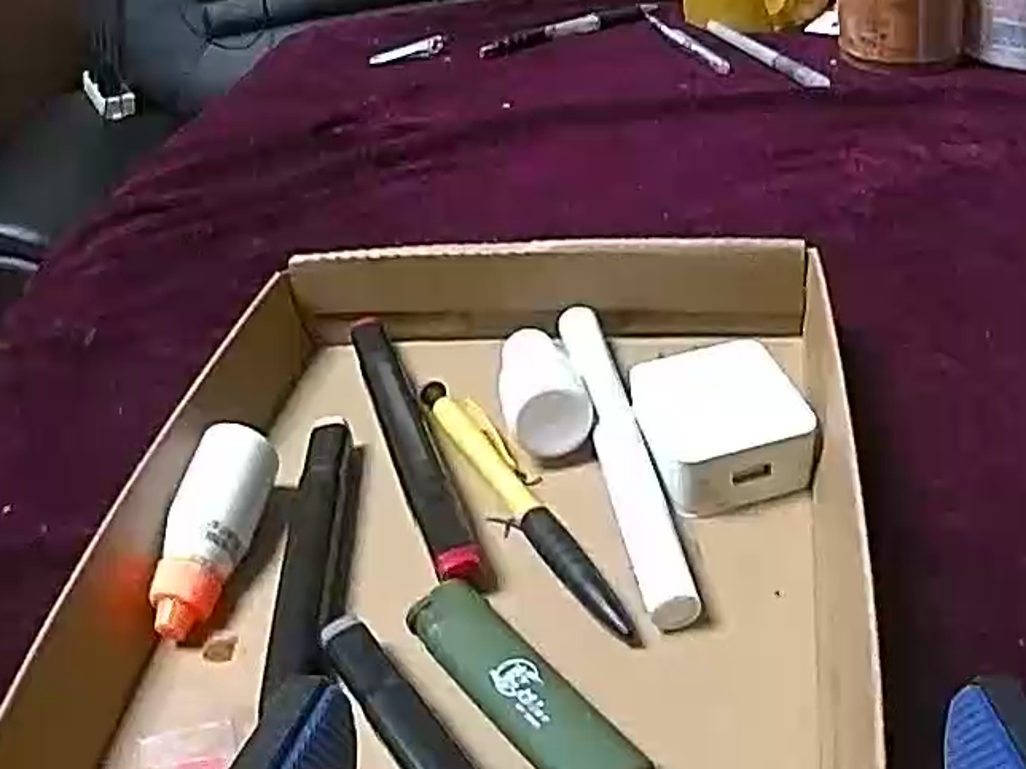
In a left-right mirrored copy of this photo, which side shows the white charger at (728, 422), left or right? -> Left.
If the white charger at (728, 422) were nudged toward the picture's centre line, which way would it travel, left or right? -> Left.
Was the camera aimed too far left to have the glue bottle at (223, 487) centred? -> No.
